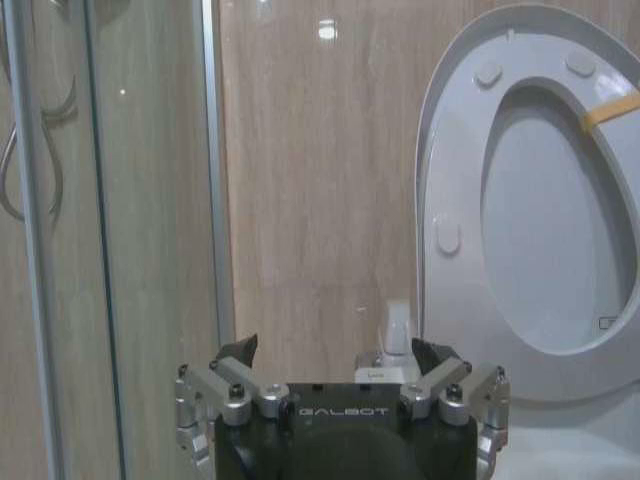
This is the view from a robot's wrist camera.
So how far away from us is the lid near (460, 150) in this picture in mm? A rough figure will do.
491 mm

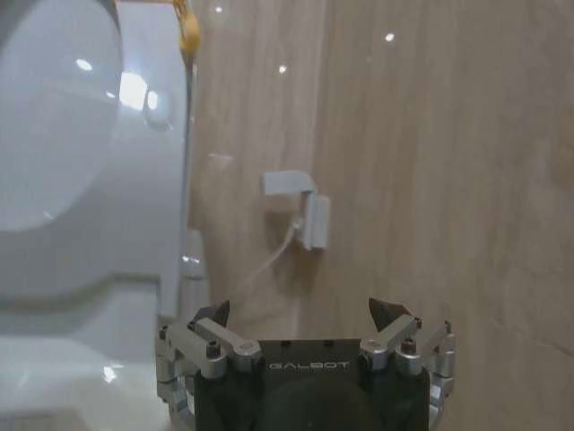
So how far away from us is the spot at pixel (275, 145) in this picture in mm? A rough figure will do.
757 mm

